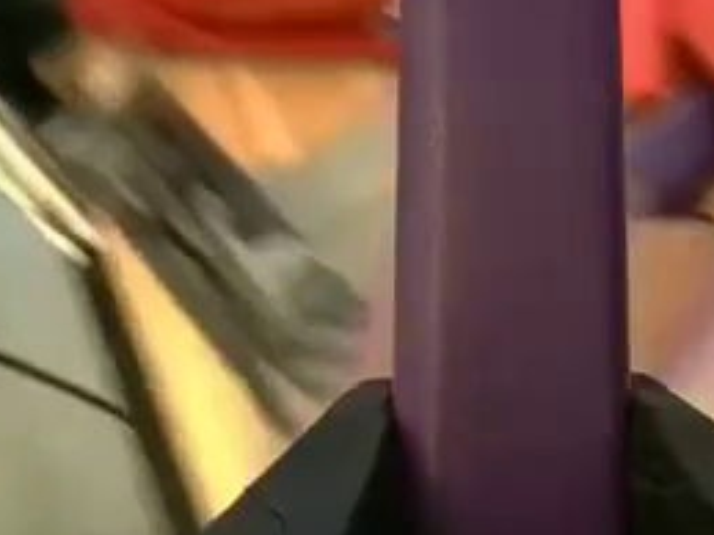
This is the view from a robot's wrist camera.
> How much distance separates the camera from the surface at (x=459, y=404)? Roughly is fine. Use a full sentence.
The camera is separated from the surface at (x=459, y=404) by 9 cm.
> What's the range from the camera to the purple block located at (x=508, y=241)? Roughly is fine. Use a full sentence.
The purple block located at (x=508, y=241) is at a depth of 9 cm.
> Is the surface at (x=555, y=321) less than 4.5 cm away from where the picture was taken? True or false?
false
